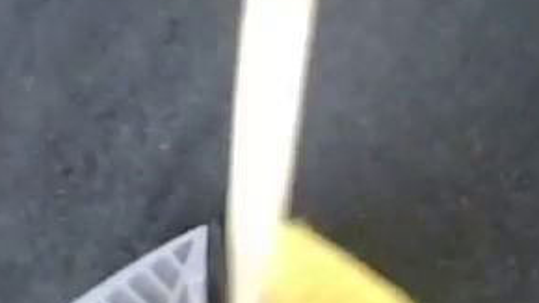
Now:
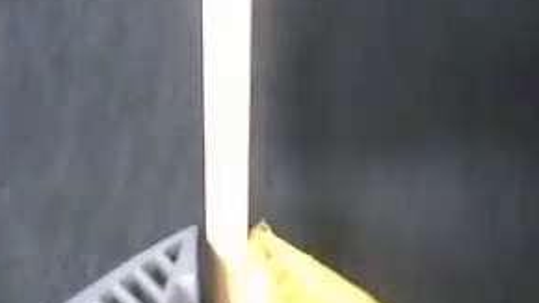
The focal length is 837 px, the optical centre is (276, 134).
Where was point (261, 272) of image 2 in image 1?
moved
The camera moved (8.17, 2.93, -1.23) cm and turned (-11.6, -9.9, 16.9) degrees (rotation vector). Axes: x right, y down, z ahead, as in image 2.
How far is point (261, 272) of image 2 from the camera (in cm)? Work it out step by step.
Same point in image 1: it moved, so can't triangulate
Depth by eye ≈ 12.1 cm
